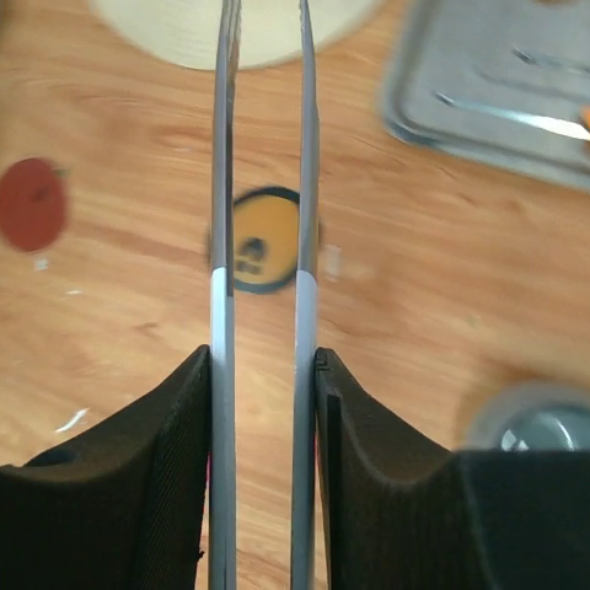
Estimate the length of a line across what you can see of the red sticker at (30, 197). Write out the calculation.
True size ~ 8.3 cm
Edges: (30, 159), (30, 251)
Apparent size = 251 - 159 = 92 px
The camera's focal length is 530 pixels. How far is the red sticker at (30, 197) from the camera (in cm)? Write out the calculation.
Distance = focal length * true size / apparent size = 530 * 8.3 / 92 = 47.8 cm
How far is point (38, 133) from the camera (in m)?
0.469
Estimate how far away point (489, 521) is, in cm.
3.1
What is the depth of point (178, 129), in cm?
43.9
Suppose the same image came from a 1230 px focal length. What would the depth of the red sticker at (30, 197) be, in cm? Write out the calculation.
Distance = focal length * true size / apparent size = 1230 * 8.3 / 92 = 111.0 cm
